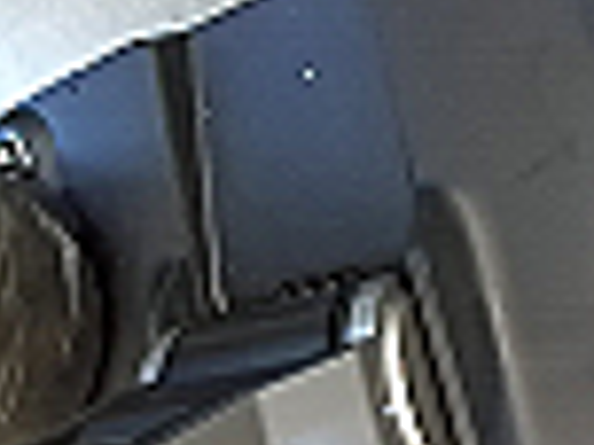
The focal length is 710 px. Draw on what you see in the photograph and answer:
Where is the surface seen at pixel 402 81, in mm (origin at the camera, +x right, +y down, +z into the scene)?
(71, -94, 466)

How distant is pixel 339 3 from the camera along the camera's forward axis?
52.8cm

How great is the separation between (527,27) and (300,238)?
0.722 ft

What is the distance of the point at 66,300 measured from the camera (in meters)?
0.53

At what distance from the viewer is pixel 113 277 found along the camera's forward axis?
0.58 metres

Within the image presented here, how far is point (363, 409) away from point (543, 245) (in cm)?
15.5

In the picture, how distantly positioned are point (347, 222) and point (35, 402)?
9.96 inches

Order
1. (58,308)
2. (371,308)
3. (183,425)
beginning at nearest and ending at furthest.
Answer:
(183,425)
(371,308)
(58,308)

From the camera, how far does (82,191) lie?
0.61 metres

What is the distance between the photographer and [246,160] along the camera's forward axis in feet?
1.85

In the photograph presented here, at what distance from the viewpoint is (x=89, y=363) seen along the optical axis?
0.55 meters

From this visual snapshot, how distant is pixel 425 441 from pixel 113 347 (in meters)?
0.30

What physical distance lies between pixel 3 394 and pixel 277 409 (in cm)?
25.7

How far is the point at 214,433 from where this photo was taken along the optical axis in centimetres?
27.1

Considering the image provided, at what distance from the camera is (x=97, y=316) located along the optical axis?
564 millimetres

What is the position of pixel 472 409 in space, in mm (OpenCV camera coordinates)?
(104, 111, 412)

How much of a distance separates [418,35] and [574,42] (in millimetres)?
100

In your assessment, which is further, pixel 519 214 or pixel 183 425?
pixel 519 214

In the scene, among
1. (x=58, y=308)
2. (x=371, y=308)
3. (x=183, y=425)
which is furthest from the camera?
(x=58, y=308)

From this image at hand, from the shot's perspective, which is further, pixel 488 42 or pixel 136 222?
pixel 136 222

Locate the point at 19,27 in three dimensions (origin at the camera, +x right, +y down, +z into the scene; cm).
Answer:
(-36.7, -26.1, 96.1)

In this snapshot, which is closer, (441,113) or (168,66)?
(441,113)

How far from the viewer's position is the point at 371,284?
39.9 centimetres
